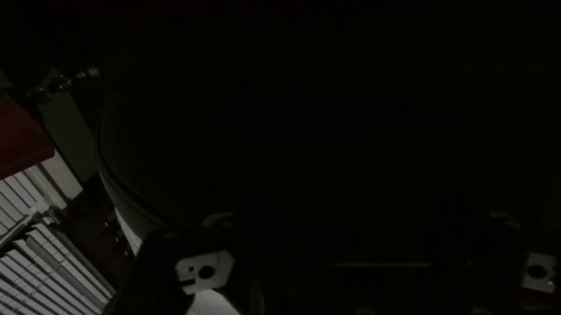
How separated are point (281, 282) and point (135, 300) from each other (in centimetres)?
3.7

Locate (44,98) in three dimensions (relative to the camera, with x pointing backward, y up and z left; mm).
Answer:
(-661, 125, 487)

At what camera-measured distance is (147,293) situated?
8.3 cm

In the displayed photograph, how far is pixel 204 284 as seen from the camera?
115mm

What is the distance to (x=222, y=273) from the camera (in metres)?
0.117

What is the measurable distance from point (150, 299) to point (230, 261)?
0.122 ft

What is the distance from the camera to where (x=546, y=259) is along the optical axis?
4.37 inches

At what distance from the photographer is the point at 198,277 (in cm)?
11.4

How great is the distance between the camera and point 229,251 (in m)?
0.104

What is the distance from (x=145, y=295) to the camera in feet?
0.268

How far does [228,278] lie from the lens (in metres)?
0.117

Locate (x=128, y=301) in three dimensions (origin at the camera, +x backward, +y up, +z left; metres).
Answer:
(-0.080, -0.036, 0.038)

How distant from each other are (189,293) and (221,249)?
21mm

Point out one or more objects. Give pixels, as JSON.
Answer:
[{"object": "dark chair", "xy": [262, 131]}]

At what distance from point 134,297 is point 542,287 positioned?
134 mm
